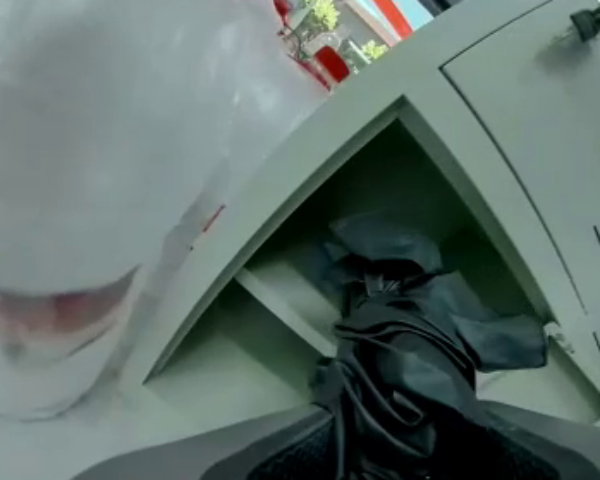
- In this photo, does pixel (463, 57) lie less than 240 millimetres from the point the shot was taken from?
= Yes
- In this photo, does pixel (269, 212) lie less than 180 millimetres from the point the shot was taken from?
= No
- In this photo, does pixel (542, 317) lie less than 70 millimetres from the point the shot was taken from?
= No
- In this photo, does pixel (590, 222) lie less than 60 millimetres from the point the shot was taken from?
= No
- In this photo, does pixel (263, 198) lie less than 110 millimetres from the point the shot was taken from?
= No
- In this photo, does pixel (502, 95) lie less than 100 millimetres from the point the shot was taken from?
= No
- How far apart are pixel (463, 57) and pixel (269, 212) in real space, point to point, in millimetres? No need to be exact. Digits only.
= 188
